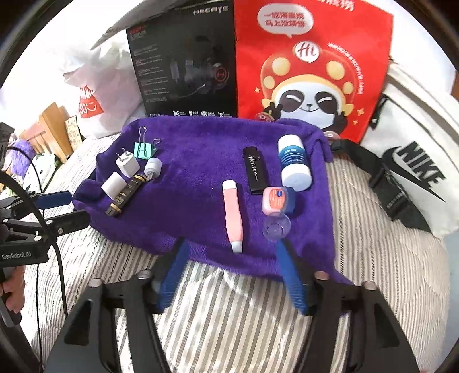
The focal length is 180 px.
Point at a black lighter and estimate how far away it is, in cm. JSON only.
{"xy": [255, 170], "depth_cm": 22.1}
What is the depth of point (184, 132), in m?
0.28
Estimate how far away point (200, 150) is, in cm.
26.6
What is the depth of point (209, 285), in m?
0.16
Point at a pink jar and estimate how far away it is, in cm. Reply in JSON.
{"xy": [276, 200], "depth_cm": 18.3}
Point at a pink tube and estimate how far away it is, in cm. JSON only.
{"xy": [233, 215], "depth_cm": 18.4}
